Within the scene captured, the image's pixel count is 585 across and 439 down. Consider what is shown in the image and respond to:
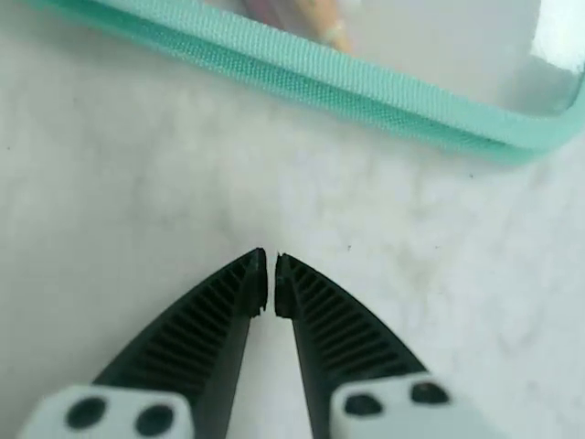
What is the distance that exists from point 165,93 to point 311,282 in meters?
0.10

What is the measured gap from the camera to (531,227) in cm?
18.1

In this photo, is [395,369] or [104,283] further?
[104,283]

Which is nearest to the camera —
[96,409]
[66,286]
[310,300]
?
[96,409]

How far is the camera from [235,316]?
0.11m

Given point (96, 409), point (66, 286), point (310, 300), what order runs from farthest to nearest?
1. point (66, 286)
2. point (310, 300)
3. point (96, 409)

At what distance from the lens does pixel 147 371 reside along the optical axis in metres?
0.09

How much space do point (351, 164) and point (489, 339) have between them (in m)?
0.10

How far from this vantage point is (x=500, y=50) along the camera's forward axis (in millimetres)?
184

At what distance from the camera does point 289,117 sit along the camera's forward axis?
174mm

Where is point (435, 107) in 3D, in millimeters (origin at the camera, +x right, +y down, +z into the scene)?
(52, -43, 160)

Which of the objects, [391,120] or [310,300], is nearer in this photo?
[310,300]

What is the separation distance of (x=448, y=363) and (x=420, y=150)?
0.300ft

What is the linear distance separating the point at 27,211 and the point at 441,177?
0.17m

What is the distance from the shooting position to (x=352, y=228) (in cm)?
17.4

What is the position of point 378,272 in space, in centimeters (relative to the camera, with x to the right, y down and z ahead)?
(3.3, 2.2, 17.4)

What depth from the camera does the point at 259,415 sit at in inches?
6.39

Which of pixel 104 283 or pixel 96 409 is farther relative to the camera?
pixel 104 283

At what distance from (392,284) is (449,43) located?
0.11 metres

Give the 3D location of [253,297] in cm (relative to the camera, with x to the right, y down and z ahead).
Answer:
(-1.4, 2.4, 12.6)

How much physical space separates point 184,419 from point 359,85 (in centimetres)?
12.7

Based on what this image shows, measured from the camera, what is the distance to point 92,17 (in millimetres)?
158

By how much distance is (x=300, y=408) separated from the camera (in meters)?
0.17
